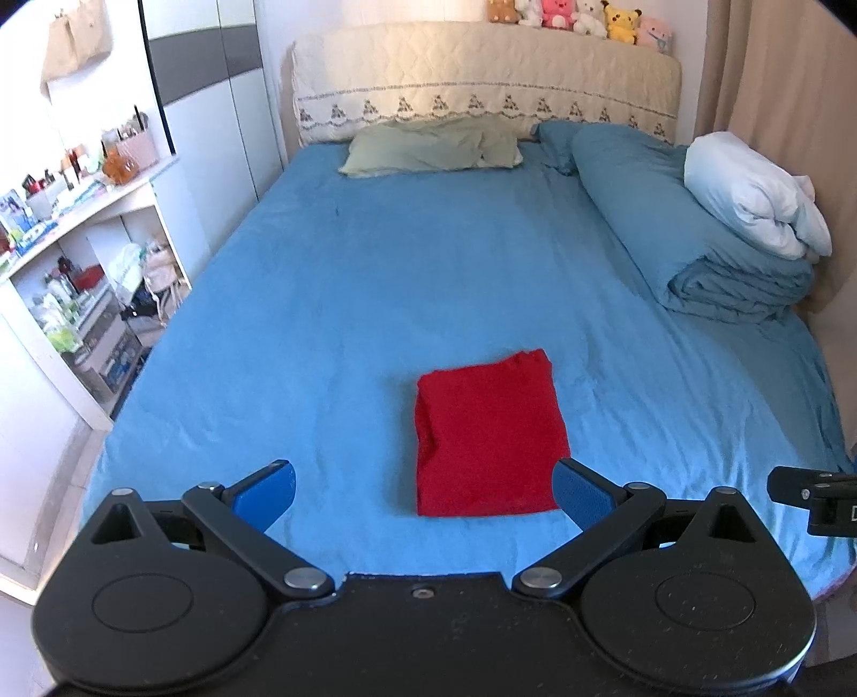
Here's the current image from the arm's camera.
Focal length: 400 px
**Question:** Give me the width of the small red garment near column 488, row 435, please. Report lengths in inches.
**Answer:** Roughly 8.8 inches

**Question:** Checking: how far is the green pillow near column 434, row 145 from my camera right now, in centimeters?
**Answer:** Roughly 130.4 centimeters

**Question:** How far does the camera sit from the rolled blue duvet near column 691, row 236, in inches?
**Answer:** Roughly 28.0 inches

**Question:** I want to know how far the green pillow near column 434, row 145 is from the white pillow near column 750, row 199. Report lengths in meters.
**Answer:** Roughly 1.078 meters

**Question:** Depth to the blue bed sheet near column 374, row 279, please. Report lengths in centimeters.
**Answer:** Roughly 87.8 centimeters

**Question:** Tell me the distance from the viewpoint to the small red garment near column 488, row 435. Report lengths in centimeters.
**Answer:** Roughly 58.9 centimeters

